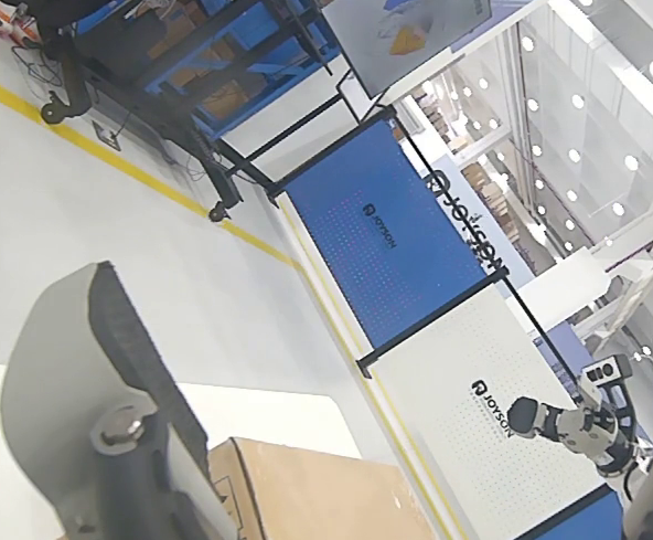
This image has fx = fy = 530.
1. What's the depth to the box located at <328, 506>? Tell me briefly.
The camera is 0.39 meters from the box located at <328, 506>.
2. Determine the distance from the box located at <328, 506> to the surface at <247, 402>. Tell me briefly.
approx 0.36 meters
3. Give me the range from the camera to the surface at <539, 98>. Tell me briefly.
Roughly 5.95 meters from the viewpoint.
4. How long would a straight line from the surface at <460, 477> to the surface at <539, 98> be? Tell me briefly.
Somewhere around 4.70 meters.
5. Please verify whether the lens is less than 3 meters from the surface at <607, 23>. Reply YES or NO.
NO.
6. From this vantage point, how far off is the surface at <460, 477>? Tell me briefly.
The camera is 3.06 meters from the surface at <460, 477>.
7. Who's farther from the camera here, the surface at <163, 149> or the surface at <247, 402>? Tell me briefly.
Farther: the surface at <163, 149>
